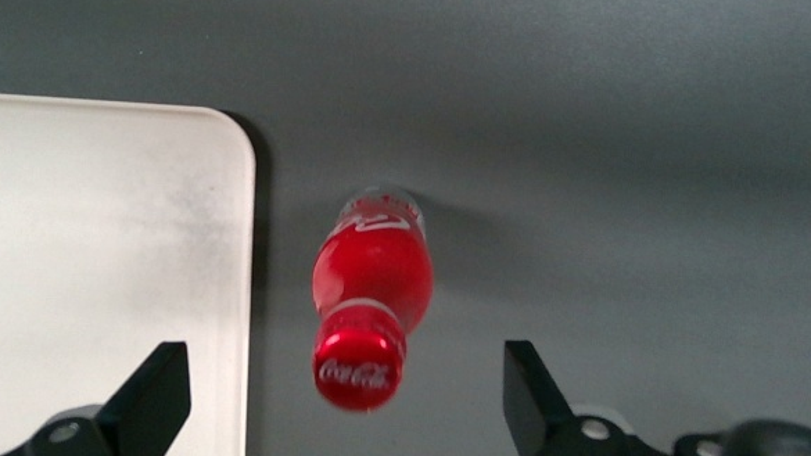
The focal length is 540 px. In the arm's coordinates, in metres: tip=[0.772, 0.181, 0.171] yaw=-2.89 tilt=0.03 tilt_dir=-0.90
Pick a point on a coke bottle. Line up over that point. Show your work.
Coke bottle: at (372, 276)
Going straight down, the gripper lands at: (340, 351)
Gap right in the picture ≈ 0.009 m
Gap up in the picture ≈ 0.009 m
Picture right, in the arm's axes = (cos(yaw), sin(yaw)) = (cos(-2.89), sin(-2.89)) = (-0.969, -0.249)
Picture up, in the arm's axes = (-sin(yaw), cos(yaw)) = (0.249, -0.969)
Move = gap right × picture right + gap up × picture up = 0.009 × (-0.969, -0.249) + 0.009 × (0.249, -0.969) = (-0.006, -0.011) m
Goal = tip + move = (0.772, 0.181) + (-0.006, -0.011) = (0.766, 0.170) m
Distance to move = √((-0.006)² + (-0.011)²) = 0.013 m
Lined up before moving (within 0.02 m)? 0.013 < 0.02, so yes
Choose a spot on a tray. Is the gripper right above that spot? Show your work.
Tray: at (63, 251)
Going straight down, the gripper lands at: (340, 351)
Gap right in the picture ≈ -0.193 m
Gap up in the picture ≈ -0.015 m, ignoring height (the point only appears above the landing spot because of the viewpoint)
Picture right, in the arm's axes = (cos(yaw), sin(yaw)) = (cos(-2.89), sin(-2.89)) = (-0.969, -0.249)
Picture up, in the arm's axes = (-sin(yaw), cos(yaw)) = (0.249, -0.969)
Move = gap right × picture right + gap up × picture up = -0.193 × (-0.969, -0.249) + (-0.015) × (0.249, -0.969) = (0.183, 0.063) m
Goal = tip + move = (0.772, 0.181) + (0.183, 0.063) = (0.955, 0.244) m
Distance to move = √(0.183² + 0.063²) = 0.194 m
Lined up (within 0.02 m)? 0.194 ≥ 0.02, so no
